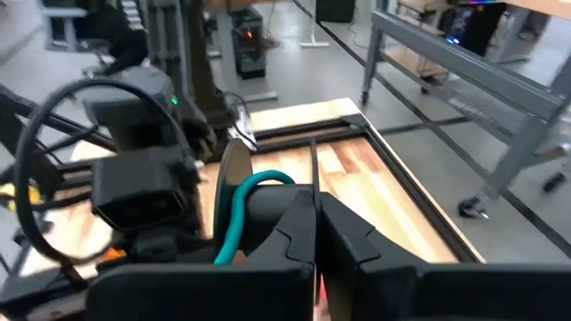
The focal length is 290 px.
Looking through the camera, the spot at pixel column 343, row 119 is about 76.5 cm away.
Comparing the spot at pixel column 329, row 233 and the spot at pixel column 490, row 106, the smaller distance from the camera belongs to the spot at pixel column 329, row 233.
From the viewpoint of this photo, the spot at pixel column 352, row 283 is 6.3 cm away.
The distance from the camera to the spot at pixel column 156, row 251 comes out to 19.4 cm.
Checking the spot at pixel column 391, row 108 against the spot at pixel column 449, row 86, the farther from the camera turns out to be the spot at pixel column 391, row 108.
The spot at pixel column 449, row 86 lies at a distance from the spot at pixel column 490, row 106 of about 25.1 cm.
